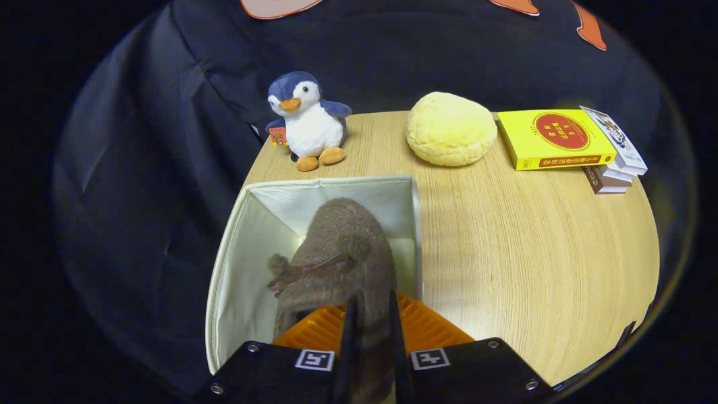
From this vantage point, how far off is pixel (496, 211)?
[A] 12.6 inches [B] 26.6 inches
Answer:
A
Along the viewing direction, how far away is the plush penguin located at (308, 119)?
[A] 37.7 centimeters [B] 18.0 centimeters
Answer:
A
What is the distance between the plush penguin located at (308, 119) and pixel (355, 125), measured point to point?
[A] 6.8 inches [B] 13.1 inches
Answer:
A
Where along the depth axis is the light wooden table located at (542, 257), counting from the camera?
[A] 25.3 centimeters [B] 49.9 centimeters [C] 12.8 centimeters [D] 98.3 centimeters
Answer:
A
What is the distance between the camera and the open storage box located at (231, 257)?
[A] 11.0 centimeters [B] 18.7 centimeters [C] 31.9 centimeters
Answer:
B
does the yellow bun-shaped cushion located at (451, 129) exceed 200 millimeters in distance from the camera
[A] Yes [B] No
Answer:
A
